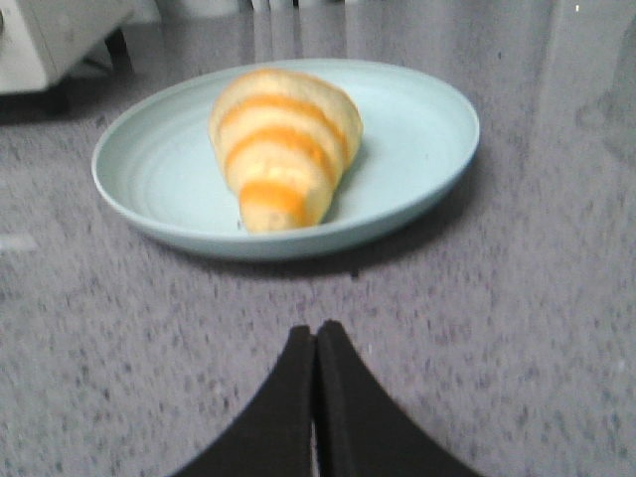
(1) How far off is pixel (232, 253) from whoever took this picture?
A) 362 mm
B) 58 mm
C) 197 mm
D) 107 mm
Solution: C
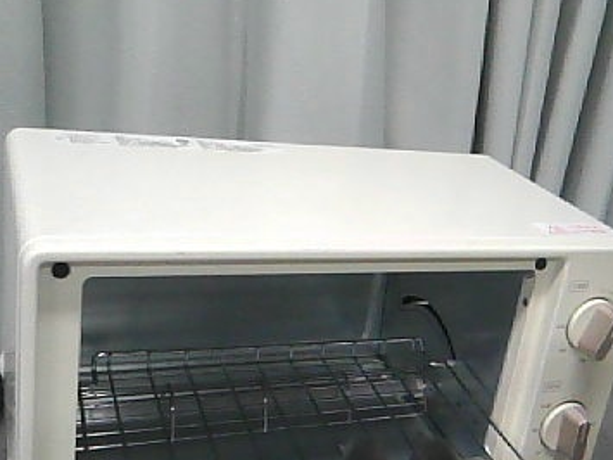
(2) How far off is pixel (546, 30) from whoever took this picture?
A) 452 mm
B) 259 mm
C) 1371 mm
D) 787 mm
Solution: D
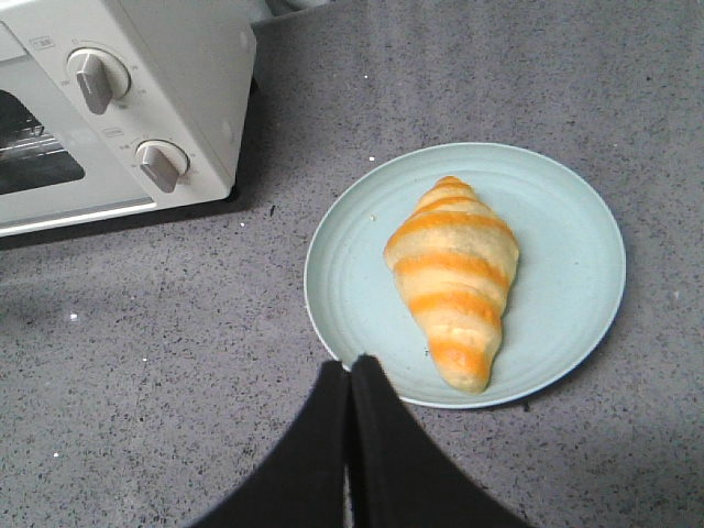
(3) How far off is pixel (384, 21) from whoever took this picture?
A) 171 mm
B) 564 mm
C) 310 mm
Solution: B
